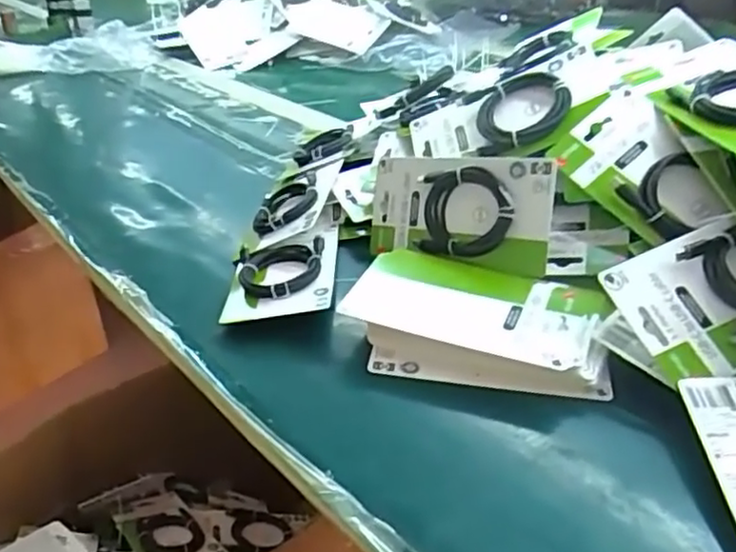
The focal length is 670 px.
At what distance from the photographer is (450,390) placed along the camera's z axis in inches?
21.00

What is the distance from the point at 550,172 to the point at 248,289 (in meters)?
0.282

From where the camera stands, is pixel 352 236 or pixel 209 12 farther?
pixel 209 12

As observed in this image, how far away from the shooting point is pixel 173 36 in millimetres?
1401

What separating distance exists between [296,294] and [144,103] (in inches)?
26.74

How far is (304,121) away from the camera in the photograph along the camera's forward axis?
40.48 inches

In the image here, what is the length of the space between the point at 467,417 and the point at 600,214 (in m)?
0.231

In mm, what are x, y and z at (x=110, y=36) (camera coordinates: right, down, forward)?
(-508, -474, 1274)

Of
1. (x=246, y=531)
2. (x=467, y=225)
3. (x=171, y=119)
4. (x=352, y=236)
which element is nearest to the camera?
(x=467, y=225)

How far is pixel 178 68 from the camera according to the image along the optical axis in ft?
4.253

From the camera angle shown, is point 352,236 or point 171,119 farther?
point 171,119

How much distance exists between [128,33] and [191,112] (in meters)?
0.427

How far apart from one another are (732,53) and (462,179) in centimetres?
24.7

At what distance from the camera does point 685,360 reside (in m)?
0.497

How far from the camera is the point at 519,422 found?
1.666 feet

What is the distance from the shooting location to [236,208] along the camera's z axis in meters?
1.023

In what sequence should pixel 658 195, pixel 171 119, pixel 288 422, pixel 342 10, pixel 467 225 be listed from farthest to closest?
pixel 342 10, pixel 171 119, pixel 467 225, pixel 658 195, pixel 288 422

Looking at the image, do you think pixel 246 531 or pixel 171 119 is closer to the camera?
pixel 246 531

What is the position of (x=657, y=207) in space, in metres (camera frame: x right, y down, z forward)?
(0.223, -0.054, 0.556)

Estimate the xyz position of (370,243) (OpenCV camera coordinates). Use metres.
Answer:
(0.001, -0.034, 0.703)

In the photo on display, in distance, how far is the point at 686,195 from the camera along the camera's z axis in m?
0.576

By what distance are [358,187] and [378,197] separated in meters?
0.070

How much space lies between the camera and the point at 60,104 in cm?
116.5
